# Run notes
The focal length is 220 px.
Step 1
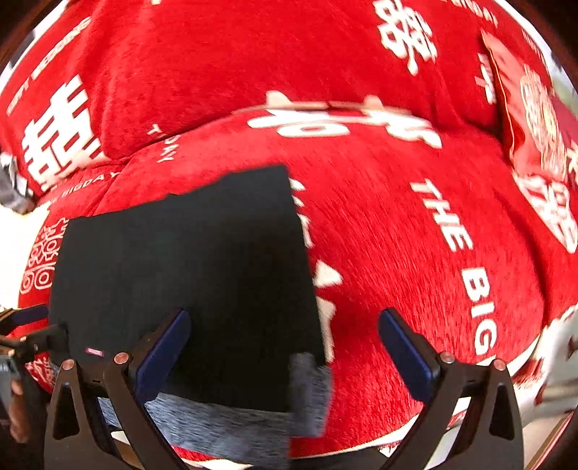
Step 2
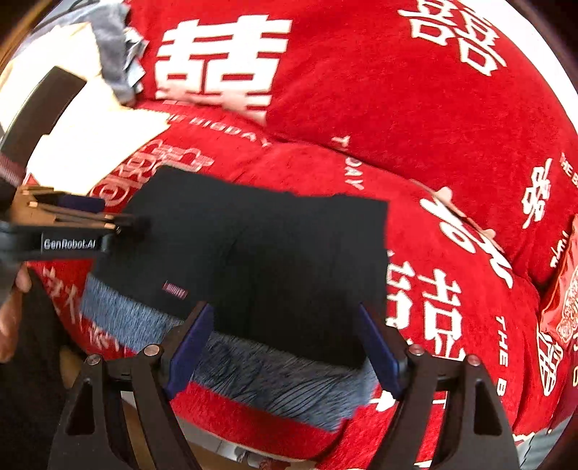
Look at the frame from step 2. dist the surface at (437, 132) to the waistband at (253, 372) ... 48 cm.
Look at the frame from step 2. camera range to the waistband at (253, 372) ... 14 cm.
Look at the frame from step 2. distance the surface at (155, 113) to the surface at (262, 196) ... 43 cm.
